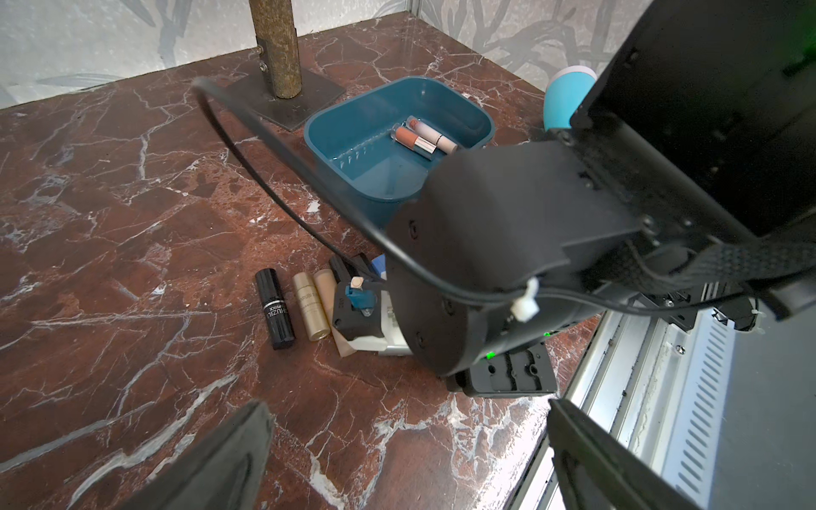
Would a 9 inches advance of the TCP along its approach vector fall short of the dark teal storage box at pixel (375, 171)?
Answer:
Yep
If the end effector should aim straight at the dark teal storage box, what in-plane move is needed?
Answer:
1.7 inches left, then 0.1 inches up
